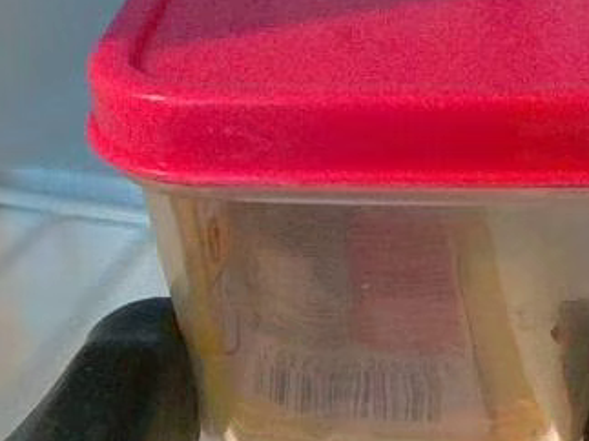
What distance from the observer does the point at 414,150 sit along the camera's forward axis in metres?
0.062

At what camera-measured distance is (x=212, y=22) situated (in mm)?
79

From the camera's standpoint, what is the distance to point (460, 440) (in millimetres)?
91

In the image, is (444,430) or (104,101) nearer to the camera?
(104,101)

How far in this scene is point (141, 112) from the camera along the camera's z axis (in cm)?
6.4

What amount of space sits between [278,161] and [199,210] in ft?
0.037

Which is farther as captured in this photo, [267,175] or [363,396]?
[363,396]

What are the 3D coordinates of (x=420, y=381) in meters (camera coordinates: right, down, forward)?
(0.015, 0.019, 0.086)

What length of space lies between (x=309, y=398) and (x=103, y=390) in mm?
29

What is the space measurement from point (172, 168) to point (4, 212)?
8.78 inches

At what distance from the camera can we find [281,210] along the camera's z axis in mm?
70

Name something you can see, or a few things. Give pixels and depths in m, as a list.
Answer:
- red lid (414, 177): 0.063 m

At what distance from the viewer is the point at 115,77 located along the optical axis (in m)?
0.066

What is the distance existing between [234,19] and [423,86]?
0.026 meters

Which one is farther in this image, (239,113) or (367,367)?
(367,367)

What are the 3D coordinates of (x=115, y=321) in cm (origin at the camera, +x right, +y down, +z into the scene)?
(-2.0, 1.2, 8.6)

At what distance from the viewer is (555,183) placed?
6.2 centimetres

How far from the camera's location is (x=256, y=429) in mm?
95
